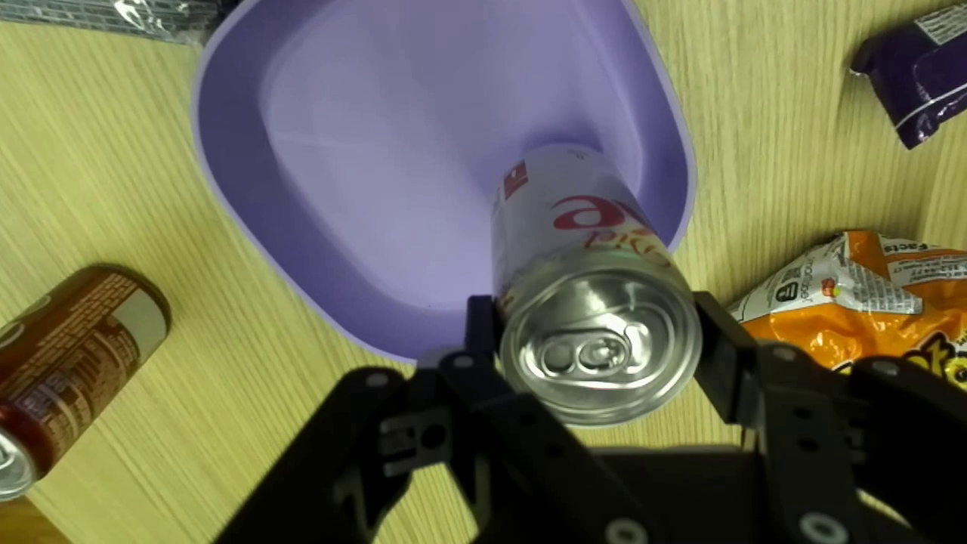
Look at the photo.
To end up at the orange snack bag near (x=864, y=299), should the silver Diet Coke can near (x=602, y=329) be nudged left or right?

right

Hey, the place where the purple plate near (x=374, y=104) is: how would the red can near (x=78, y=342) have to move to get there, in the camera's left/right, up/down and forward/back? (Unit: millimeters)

135 right; 105 up; 8 back

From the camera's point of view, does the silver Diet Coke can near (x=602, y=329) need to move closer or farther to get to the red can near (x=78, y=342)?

farther

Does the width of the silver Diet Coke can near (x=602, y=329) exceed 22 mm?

Yep.

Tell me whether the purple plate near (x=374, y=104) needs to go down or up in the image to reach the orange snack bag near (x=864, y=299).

down

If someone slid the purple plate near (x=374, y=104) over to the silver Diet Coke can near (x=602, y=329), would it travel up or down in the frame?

down

